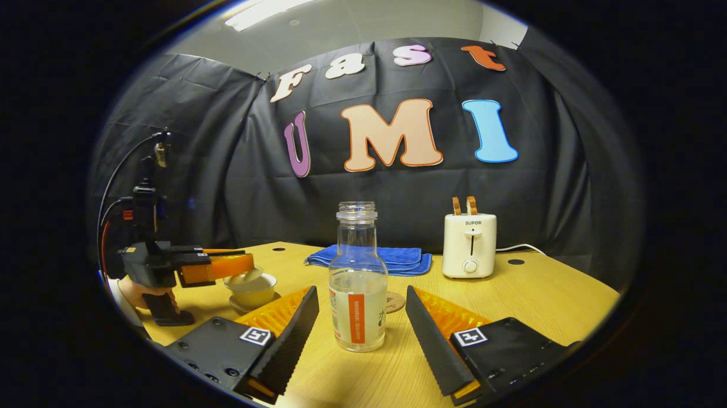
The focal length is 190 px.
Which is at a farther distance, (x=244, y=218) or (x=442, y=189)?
(x=244, y=218)

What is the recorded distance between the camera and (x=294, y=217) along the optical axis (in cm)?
85.0

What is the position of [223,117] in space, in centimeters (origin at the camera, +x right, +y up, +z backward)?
(-87.9, 62.6, -80.0)

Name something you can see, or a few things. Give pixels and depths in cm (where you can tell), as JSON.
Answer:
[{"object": "bench", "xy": [542, 298]}, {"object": "teacup", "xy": [252, 290], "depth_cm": 21.9}, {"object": "water bottle", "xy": [357, 286]}]

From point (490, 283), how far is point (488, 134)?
58.4 cm

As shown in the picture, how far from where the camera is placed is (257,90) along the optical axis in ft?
3.158

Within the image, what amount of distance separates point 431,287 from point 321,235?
1.845 ft

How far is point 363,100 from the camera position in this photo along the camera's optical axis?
730mm

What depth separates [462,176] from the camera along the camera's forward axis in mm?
596

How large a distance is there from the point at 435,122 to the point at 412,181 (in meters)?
0.287

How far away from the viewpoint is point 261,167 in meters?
0.921

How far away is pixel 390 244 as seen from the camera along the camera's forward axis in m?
0.695

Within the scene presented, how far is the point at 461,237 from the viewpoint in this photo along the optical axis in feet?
1.247

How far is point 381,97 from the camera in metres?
0.701

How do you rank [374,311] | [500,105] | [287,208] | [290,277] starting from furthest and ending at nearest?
[287,208] → [500,105] → [290,277] → [374,311]

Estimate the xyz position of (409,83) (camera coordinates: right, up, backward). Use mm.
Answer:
(202, 618, -658)

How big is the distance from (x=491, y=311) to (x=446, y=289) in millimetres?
137

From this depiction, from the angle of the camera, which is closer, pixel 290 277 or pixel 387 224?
pixel 290 277
